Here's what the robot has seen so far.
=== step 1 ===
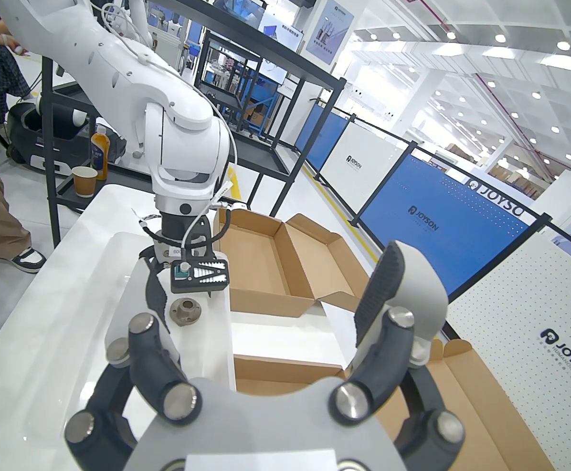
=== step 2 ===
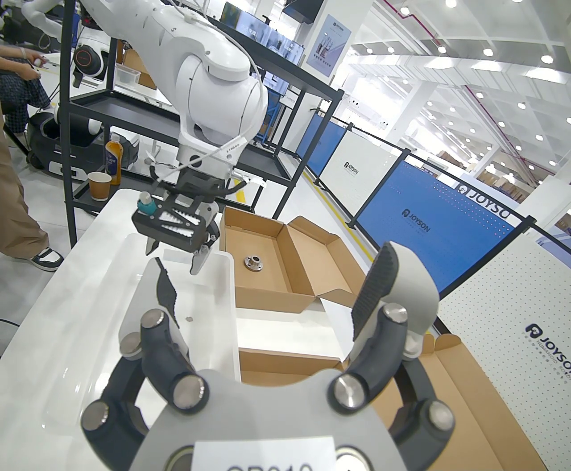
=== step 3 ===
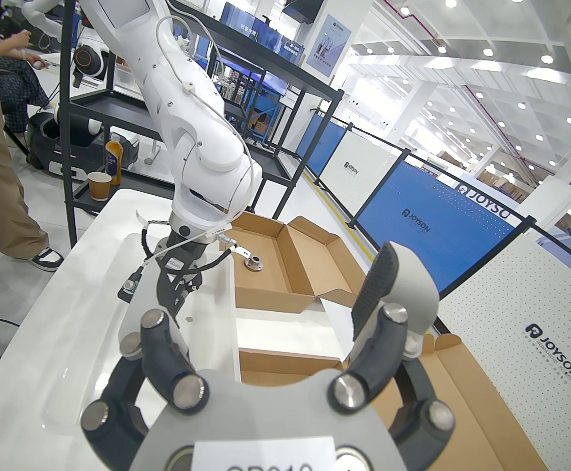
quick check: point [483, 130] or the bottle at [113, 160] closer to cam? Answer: The bottle at [113, 160].
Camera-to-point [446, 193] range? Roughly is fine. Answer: 1.9 meters.
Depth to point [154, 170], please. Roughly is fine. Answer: 1.3 meters.
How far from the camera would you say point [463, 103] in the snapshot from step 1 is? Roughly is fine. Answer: 4.7 meters.
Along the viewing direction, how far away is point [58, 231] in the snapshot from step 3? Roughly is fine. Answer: 1.0 meters.
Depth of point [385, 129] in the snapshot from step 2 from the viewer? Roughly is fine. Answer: 4.8 meters.
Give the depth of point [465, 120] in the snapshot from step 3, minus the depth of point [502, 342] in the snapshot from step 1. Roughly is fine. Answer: 3.3 meters.
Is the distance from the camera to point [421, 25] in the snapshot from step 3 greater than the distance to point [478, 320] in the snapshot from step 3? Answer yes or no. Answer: Yes.
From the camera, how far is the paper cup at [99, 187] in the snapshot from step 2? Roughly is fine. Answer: 0.7 meters.
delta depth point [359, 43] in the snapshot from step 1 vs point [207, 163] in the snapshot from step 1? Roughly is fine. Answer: 4.4 meters.
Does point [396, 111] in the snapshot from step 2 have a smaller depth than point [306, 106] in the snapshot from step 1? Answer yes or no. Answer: No.
